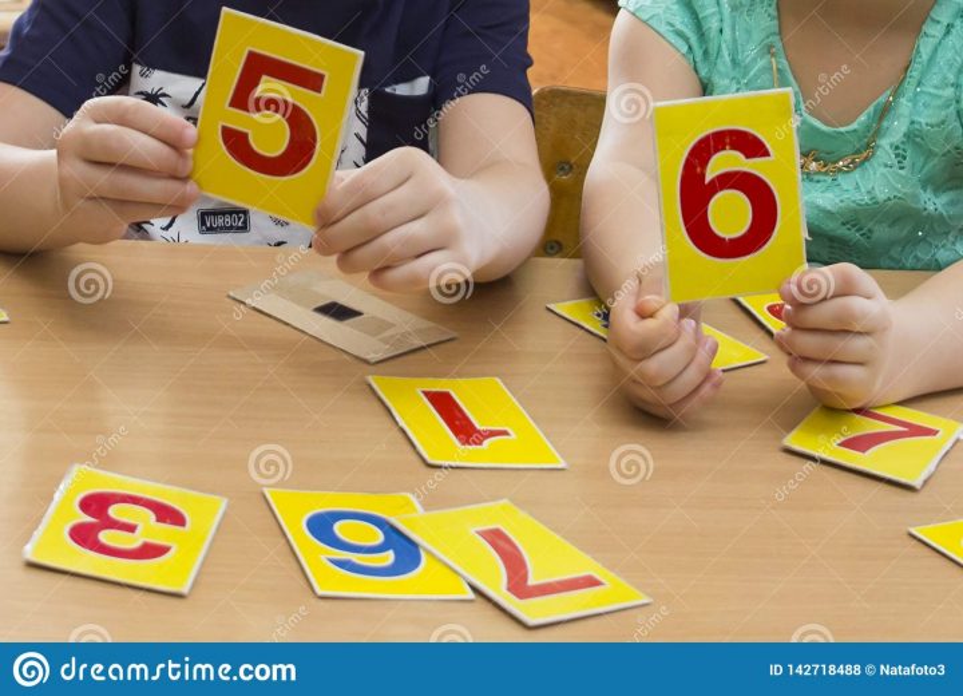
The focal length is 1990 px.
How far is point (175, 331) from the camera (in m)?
1.101
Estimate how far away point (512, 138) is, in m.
1.279
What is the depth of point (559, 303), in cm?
118.2
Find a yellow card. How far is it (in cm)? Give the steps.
Position in the image: (522, 562)
Edge pixels: (399, 517), (648, 602)
Size in the image = √((648 − 399)² + (602 − 517)²) = 263 px
Physical size ≈ 12.0 cm
Depth = focal length × physical size ÷ size in the image = 1990 × 12.0 ÷ 263 = 90.8 cm
